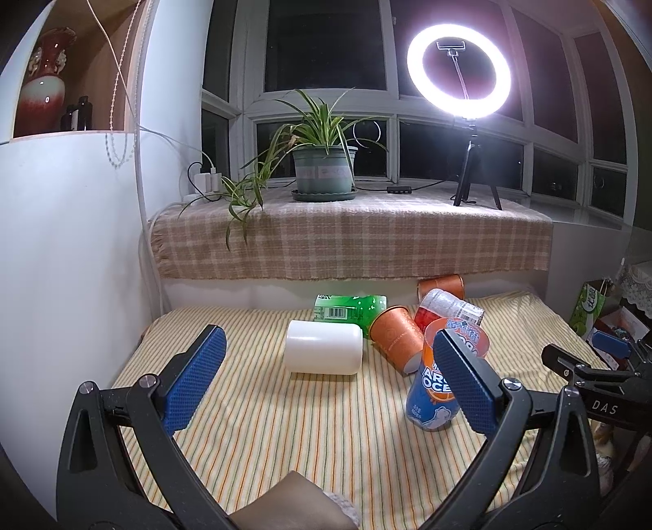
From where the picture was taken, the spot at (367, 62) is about 93.3 cm away.
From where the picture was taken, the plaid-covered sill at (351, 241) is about 44.8 cm away.
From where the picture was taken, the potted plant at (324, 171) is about 49.9 cm away.
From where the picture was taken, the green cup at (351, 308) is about 38.9 cm away.
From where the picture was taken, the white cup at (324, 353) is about 29.6 cm away.
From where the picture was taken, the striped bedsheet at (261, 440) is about 21.9 cm away.
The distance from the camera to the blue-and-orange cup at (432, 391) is 20.2 cm.
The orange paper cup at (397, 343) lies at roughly 31.4 cm from the camera.
